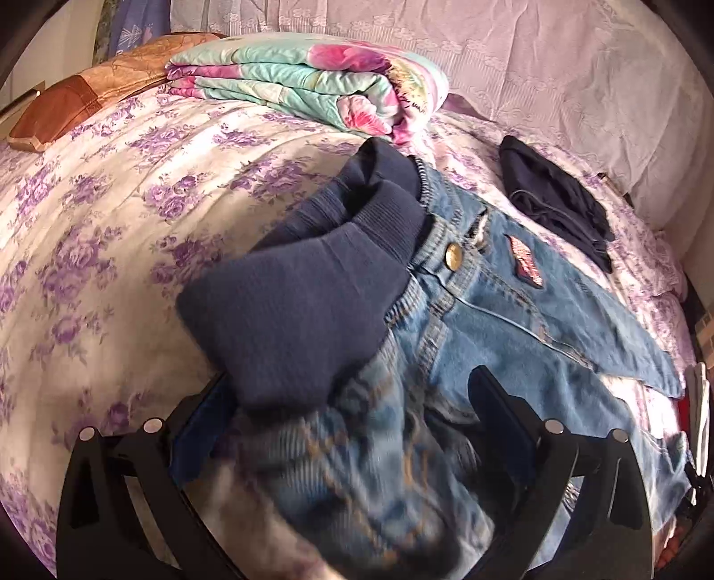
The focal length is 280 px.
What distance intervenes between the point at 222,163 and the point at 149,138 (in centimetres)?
11.3

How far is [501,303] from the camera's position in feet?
0.53

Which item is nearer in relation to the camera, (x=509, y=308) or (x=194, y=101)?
(x=509, y=308)

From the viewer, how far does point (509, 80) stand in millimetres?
436

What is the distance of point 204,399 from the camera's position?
0.255ft

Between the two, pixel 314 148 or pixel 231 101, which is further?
pixel 231 101

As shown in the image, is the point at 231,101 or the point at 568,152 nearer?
the point at 231,101

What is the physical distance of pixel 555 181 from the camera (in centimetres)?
37.9

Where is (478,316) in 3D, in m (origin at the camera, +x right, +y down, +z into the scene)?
(0.074, 0.014, 0.152)

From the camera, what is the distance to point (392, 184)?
0.14m

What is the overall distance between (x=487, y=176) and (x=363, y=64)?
25.3 cm

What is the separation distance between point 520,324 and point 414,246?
0.301ft

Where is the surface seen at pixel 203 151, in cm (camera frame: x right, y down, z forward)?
(-13.2, -12.4, 19.1)

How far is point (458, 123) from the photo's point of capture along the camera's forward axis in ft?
1.63

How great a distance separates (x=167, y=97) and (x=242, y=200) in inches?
13.04

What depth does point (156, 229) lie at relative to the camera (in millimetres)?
136

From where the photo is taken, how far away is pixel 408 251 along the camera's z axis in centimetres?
13.9

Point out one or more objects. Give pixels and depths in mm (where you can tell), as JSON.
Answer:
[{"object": "dark garment", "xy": [553, 201], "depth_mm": 348}, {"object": "flowered bed sheet", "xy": [112, 214]}, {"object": "brown pillow", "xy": [67, 103]}, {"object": "navy ribbed waistband", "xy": [313, 286]}, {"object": "folded floral quilt", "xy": [313, 85], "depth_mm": 266}]
